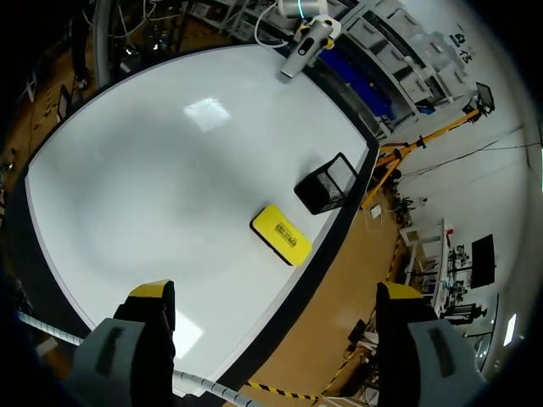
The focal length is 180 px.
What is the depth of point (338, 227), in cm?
39.6
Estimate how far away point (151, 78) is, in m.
0.26
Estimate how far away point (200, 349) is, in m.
0.20
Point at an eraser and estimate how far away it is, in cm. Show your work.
Location: (282, 234)
Edge pixels: (271, 247), (293, 225)
Size in the image = √((293 - 271)² + (247 - 225)²) = 31 px
True size ≈ 5.2 cm
Distance = focal length · true size / size in the image = 180 · 5.2 / 31 = 30.2 cm
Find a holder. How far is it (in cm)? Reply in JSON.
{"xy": [326, 184], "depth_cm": 29.0}
